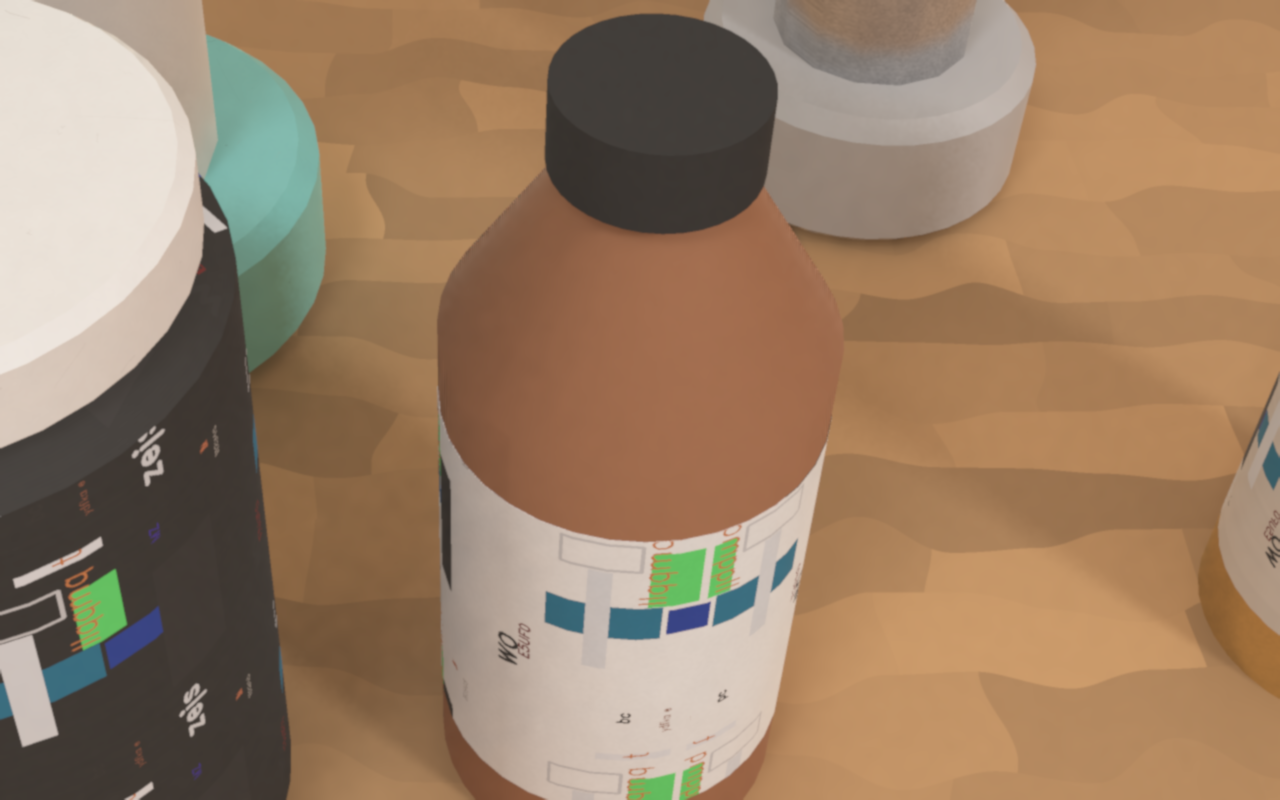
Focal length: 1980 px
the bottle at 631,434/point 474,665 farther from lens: point 474,665
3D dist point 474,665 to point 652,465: 67 millimetres
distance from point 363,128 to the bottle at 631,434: 225 millimetres
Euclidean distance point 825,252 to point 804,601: 101 millimetres
